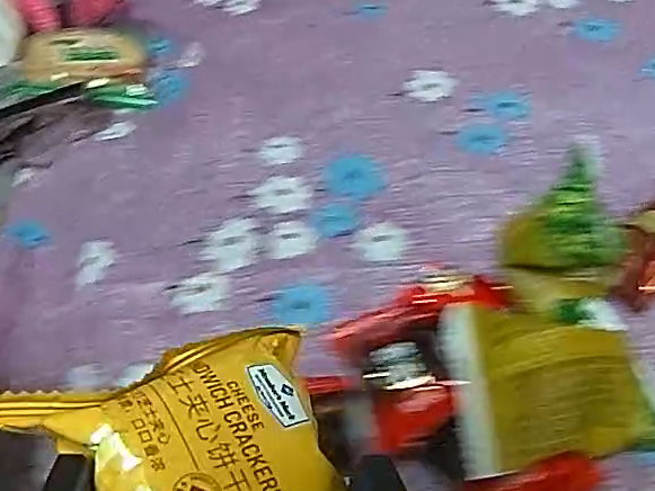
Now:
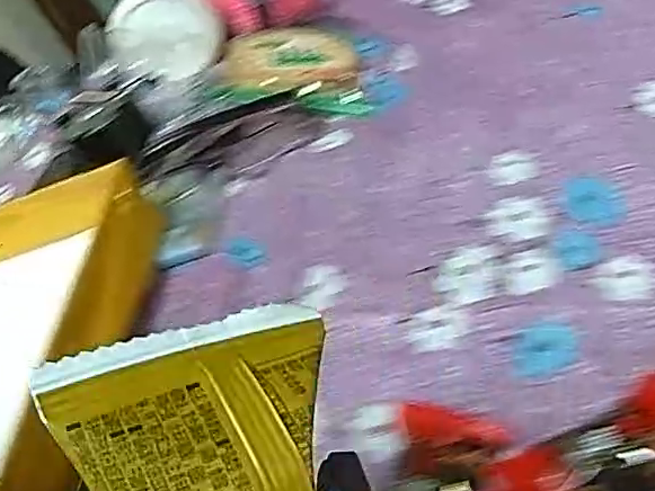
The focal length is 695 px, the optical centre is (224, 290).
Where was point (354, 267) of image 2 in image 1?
[127, 242]
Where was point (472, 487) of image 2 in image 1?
hidden
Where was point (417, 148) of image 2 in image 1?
[194, 134]
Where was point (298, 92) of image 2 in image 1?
[86, 85]
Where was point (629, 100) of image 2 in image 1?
[400, 88]
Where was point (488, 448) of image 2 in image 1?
hidden
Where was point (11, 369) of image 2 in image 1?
out of view
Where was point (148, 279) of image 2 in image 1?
out of view
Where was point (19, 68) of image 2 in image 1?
out of view
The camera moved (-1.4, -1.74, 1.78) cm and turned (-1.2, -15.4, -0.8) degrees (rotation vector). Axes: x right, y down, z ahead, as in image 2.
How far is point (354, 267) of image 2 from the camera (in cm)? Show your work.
In image 1: (127, 242)
Lens distortion: small
Corrected for the turn = (127, 242) rotated by (1.2, 15.4, 0.8) degrees = (316, 227)
Disparity in y = 227 - 267 = -40 px
Pixels from centre = 227 - 290 = -63 px
Depth = (focal length * move down - pixels from centre * move ahead) / disparity = (695 * (-1.74) - (-63) * 1.78) / (-40) = (-1209.3 - (-112.14)) / (-40) = -1097.16 / (-40) = 27.4 cm
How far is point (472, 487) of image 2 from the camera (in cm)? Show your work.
In image 1: hidden, so can't triangulate
Depth: about 18.4 cm
